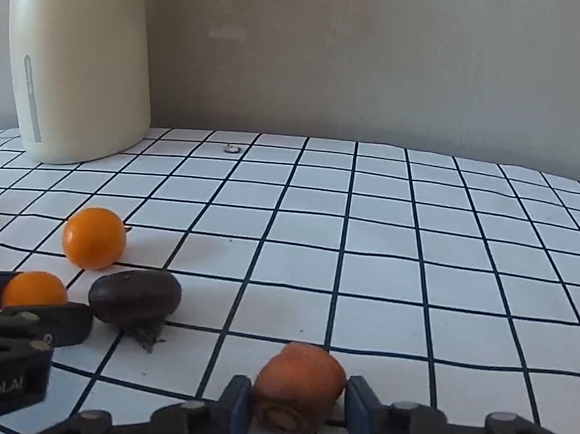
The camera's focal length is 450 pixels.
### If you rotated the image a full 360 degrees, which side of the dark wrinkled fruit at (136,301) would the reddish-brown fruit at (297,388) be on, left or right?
Right

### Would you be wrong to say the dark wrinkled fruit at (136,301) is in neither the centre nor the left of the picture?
Yes

